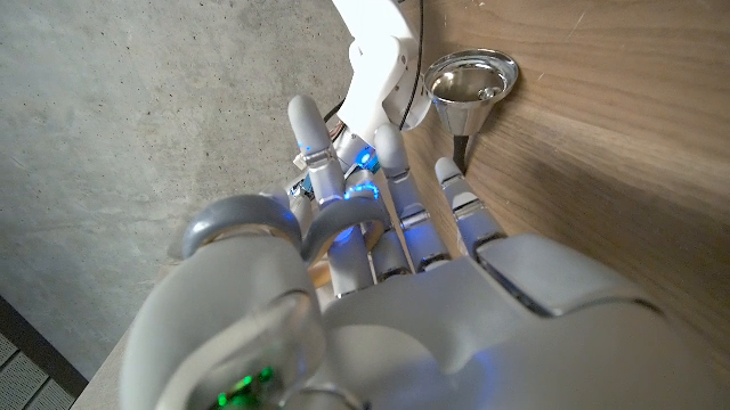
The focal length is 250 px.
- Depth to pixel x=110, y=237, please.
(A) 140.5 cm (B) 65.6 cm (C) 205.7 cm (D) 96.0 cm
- D
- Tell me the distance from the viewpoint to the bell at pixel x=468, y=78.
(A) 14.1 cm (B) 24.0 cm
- B
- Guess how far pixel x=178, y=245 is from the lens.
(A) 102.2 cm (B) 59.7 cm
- A
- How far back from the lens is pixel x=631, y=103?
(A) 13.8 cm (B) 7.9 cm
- A
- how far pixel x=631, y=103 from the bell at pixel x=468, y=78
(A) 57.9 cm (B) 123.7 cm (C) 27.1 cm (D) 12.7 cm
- D
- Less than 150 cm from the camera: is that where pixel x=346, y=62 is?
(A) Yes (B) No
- A
